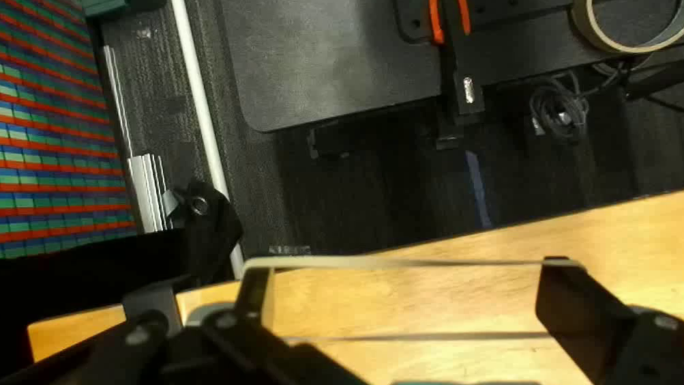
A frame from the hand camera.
Along the camera's viewing axis, the spot at (258, 198) is 118.7 cm out.
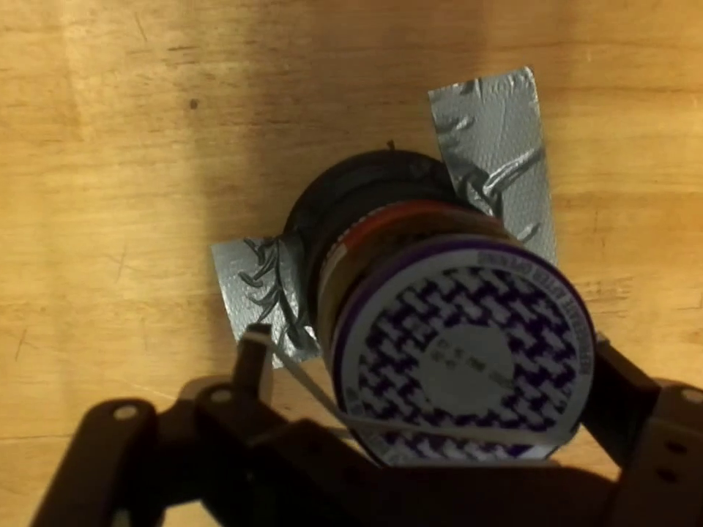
Along the camera's viewing axis, the cup at (466, 358) is 13.2 cm out.
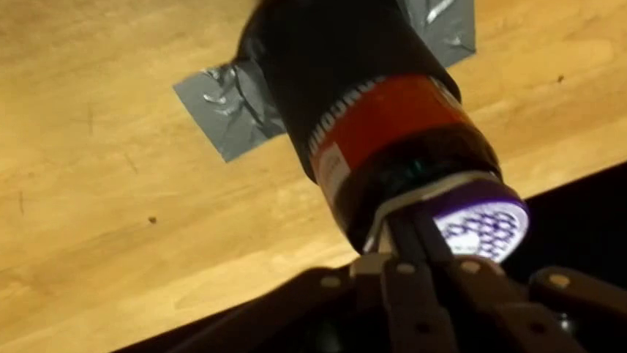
Along the camera's viewing axis, the black holder at (346, 36) is 23.0 cm out.
